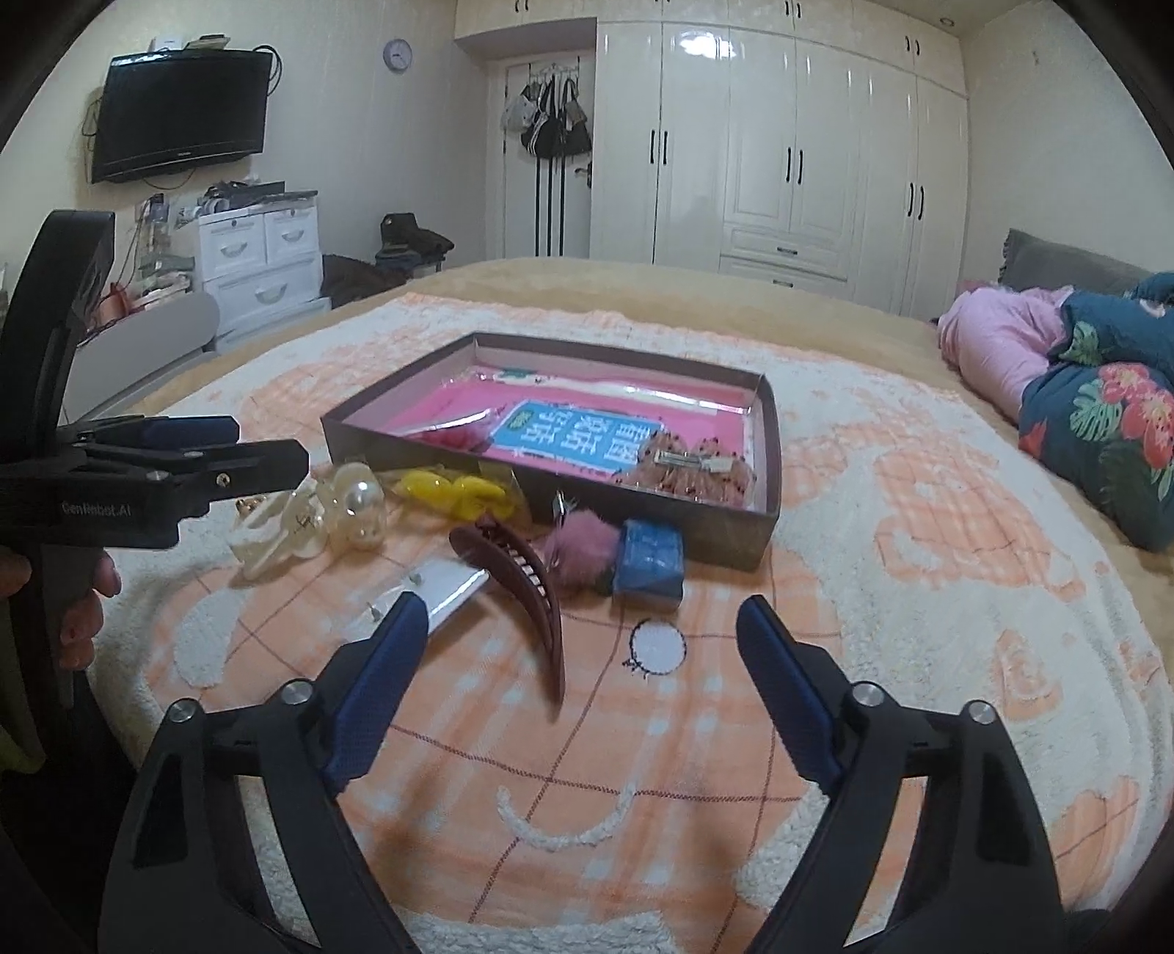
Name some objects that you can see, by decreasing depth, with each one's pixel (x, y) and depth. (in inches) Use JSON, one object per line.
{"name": "white drawer cabinet", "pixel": [780, 277], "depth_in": 90.7}
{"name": "white drawer cabinet", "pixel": [260, 265], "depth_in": 44.7}
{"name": "brown beaded scrunchie", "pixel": [729, 487], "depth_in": 10.1}
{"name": "yellow hair claw clip", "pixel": [464, 498], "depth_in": 9.1}
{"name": "shallow gray box", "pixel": [736, 539], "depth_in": 8.8}
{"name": "brown banana hair clip", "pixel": [489, 544], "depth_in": 7.9}
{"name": "blue cube", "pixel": [650, 566], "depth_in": 7.8}

